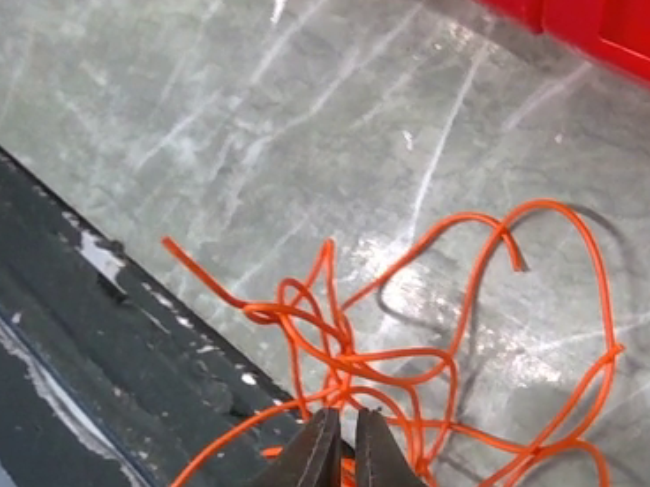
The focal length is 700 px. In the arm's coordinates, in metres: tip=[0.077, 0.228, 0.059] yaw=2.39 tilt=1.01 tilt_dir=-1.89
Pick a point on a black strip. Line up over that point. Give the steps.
Black strip: pixel (59, 360)
Spot straight below the gripper: (465, 404)
Offset right in the picture ≈ -0.187 m
Offset up in the picture ≈ 0.010 m
Picture right, in the arm's axes = (cos(yaw), sin(yaw)) = (cos(2.39), sin(2.39)) = (-0.731, 0.683)
Picture up, in the arm's axes = (-sin(yaw), cos(yaw)) = (-0.683, -0.731)
Move = offset right × picture right + offset up × picture up = -0.187 × (-0.731, 0.683) + 0.010 × (-0.683, -0.731) = (0.130, -0.135) m
New position = tip + move = (0.077, 0.228) + (0.130, -0.135) = (0.207, 0.093) m
Distance to move = √(0.130² + (-0.135)²) = 0.187 m
Lined up already (within 0.02 m)? 0.187 ≥ 0.02, so no
